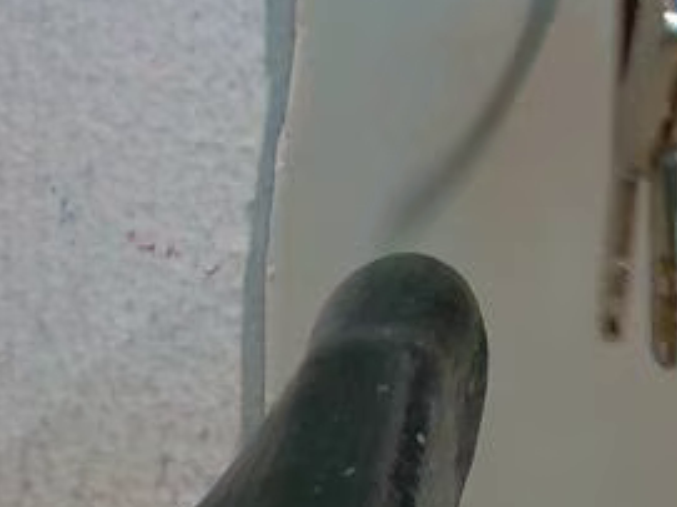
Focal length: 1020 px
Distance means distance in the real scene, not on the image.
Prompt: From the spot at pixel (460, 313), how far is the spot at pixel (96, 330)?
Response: 9.7 centimeters

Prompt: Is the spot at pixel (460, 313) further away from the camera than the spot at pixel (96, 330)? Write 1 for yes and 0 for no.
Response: 0

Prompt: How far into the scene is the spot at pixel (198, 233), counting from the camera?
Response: 17.1 centimeters

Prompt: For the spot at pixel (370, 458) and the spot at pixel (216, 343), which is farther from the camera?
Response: the spot at pixel (216, 343)

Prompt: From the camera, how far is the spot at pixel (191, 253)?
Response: 17.2 centimeters

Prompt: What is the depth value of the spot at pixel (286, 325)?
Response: 17.5 centimeters

